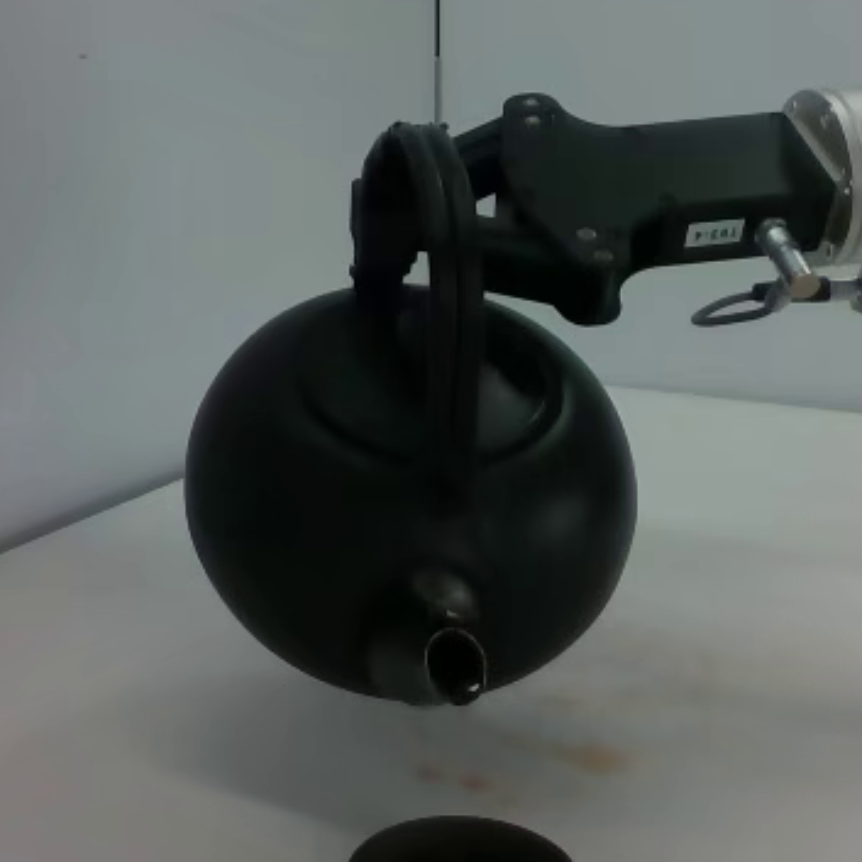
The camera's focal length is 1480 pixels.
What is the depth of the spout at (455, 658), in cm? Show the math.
Actual span ≈ 1.7 cm
Opposite edges: (455, 626), (455, 702)
Span in pixels = 702 - 626 = 76 px
Distance from the camera = focal length · actual span / span in pixels = 1480 · 1.7 / 76 = 33.1 cm
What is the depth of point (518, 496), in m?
0.369
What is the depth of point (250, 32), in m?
0.777
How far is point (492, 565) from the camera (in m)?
0.361
